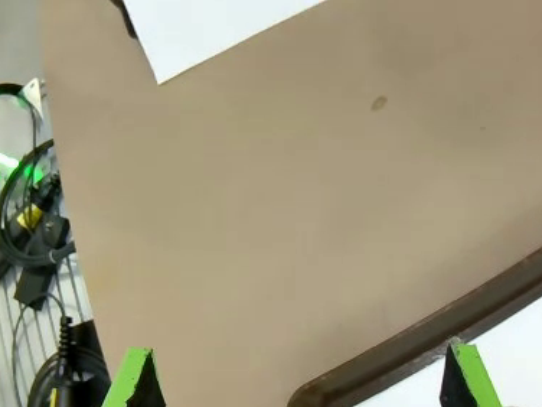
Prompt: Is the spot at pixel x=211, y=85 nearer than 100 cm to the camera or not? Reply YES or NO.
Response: YES

